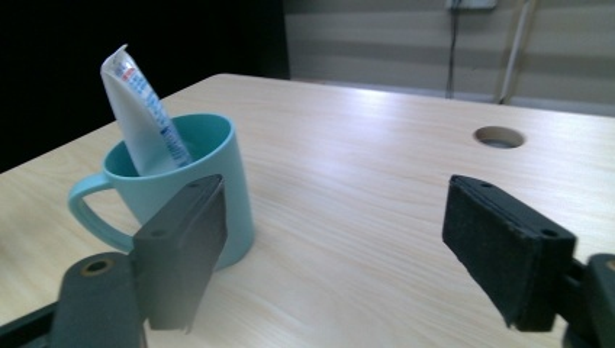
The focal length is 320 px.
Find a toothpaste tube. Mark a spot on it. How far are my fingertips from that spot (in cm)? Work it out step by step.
Where the fingertips would meet: pixel (331, 192), depth ≈ 11.2 cm
Toothpaste tube: pixel (158, 152), depth ≈ 20.7 cm
Forward = object depth − fingertip depth = 20.7 − 11.2 = 9.5 cm
Right of the fingertips ≈ -10.6 cm
Down from the fingertips ≈ -2.0 cm
Total distance = √(forward² + right² + down²) = √(9.5² + (-10.6)² + (-2.0)²) = 14.4 cm
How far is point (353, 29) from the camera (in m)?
1.419
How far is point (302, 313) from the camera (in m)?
0.207
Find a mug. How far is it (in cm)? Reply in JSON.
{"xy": [206, 129], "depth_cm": 24.7}
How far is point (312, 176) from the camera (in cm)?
33.1
